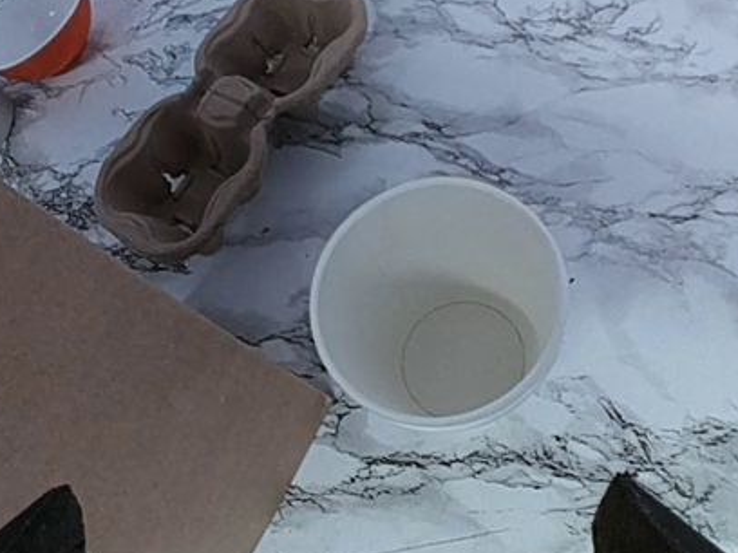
depth reading for the surface at (722, 281):
12.1 inches.
orange bowl pixel:
(37, 24)
camera range to the cardboard cup carrier at (232, 111):
14.1 inches.
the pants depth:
No pants in view.
camera-nearest of the surface at (185, 526) and the surface at (340, 394):
The surface at (185, 526).
